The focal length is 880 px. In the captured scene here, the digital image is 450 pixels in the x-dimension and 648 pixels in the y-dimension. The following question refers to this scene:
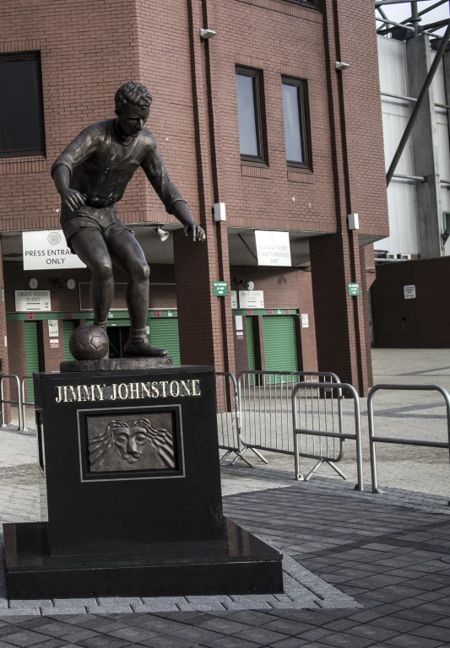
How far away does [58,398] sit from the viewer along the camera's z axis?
539 cm

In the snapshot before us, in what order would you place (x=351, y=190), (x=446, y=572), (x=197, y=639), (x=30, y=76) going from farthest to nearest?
(x=351, y=190) → (x=30, y=76) → (x=446, y=572) → (x=197, y=639)

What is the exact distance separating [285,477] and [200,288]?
29.6ft

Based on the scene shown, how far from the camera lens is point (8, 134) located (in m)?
17.6

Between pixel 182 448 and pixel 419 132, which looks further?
pixel 419 132

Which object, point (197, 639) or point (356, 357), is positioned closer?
point (197, 639)

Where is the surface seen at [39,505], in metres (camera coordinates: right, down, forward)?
(-1.76, 1.72, 8.35)

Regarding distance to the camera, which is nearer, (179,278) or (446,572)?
(446,572)

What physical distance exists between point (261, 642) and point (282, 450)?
6.38 metres

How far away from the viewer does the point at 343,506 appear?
777cm

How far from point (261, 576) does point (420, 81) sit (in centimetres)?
3535

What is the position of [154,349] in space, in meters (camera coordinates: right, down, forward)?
(-0.48, 0.18, 6.06)

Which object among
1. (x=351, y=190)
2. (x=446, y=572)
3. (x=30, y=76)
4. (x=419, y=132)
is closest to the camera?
(x=446, y=572)

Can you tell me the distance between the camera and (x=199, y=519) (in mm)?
5441

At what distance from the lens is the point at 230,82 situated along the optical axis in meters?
19.0

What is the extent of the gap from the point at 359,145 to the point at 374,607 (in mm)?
18078

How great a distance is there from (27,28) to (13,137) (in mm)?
2119

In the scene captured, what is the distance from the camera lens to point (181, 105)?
1809 cm

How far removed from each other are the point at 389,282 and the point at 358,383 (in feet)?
57.3

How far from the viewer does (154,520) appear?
540 centimetres

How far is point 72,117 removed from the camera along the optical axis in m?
17.3

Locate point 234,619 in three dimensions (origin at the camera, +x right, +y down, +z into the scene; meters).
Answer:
(0.05, 1.53, 4.58)

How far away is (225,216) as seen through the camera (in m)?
18.5
